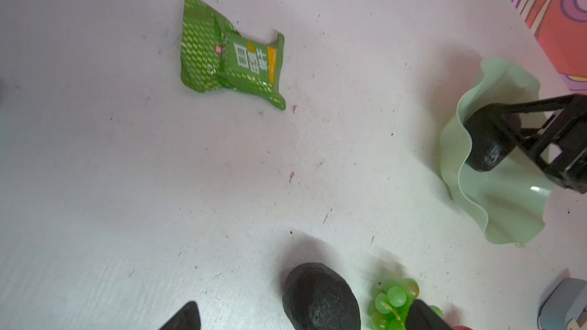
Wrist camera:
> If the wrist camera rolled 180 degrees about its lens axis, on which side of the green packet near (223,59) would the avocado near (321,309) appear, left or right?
left
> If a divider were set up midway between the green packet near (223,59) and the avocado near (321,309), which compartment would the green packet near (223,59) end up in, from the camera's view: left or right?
left
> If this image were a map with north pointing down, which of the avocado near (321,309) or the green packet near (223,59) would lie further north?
the avocado
